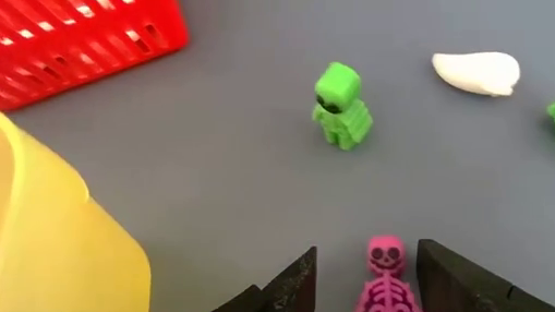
The white ghost is approximately 15 mm in width.
Measured from the camera, the farther of the yellow bin and the white ghost is the white ghost.
In camera coordinates, the pink skeleton has a depth of 98 mm.
The straight-line distance between the yellow bin at (39, 246) and the white ghost at (474, 73) is 131 mm.
